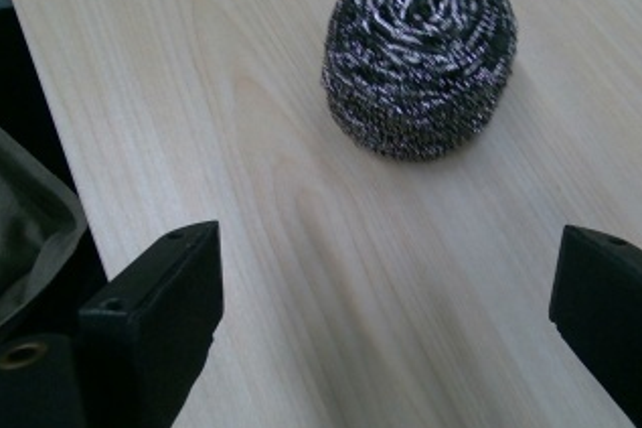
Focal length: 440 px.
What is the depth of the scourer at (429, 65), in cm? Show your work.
Actual span ≈ 5.4 cm
Endpoints: (325, 65), (511, 65)
Apparent span = 511 - 325 = 186 px
Distance = focal length * actual span / apparent span = 440 * 5.4 / 186 = 12.8 cm
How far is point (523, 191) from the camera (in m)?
0.150
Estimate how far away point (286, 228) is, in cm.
15.0
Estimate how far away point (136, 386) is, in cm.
6.4
